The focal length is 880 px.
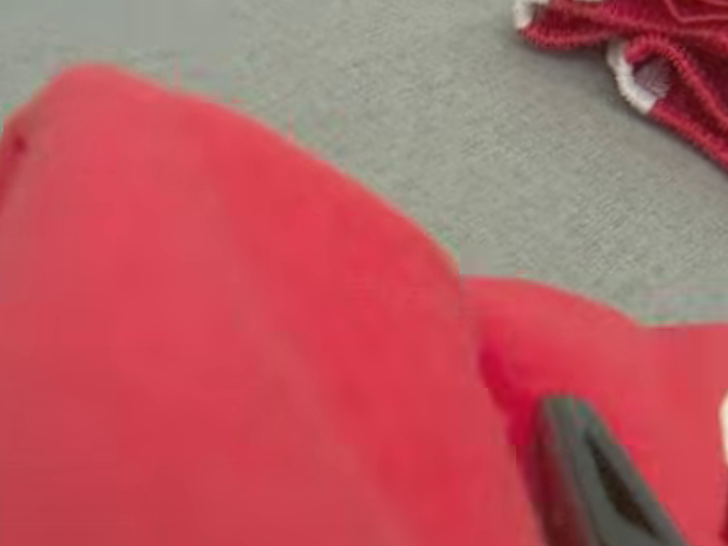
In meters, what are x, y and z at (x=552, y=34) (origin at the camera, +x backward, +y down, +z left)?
(-0.330, -0.086, -0.069)

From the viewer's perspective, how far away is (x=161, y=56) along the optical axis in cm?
28.2

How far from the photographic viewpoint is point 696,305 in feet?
0.841

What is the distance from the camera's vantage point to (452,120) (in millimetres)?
292

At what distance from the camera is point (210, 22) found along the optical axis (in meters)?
0.305

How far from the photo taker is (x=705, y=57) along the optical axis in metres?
0.311

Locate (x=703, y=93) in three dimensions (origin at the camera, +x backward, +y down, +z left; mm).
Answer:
(-307, -61, -116)

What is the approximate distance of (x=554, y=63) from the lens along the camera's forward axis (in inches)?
13.17

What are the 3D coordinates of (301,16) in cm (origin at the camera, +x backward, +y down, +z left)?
(-32.1, -9.0, 2.2)

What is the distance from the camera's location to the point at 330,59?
30.1cm

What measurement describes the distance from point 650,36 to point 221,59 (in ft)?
0.481

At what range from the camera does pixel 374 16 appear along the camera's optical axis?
0.331 m

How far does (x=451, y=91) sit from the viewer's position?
30.3cm
